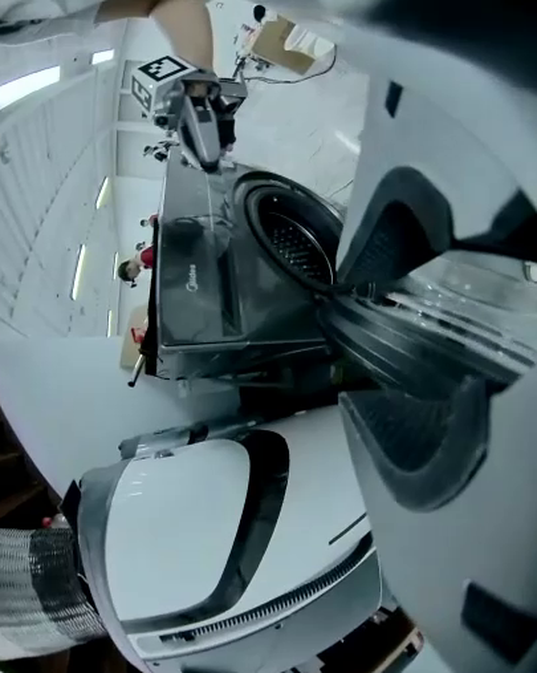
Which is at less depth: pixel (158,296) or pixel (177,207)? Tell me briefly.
That's pixel (158,296).
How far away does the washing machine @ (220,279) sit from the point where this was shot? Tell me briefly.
It's 12.7 in away.
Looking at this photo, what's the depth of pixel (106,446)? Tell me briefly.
It's about 43.5 in away.
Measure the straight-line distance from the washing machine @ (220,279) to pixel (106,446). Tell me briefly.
Just about 64.7 in.
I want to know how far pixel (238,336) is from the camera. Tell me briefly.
I'd say 12.4 in.
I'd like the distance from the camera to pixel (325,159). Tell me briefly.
58.1 in, roughly.
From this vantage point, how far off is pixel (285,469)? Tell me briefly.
Close to 15.5 in.
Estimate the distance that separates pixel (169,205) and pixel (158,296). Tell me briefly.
I'd say 8.0 in.
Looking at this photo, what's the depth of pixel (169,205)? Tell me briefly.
Maybe 12.4 in.
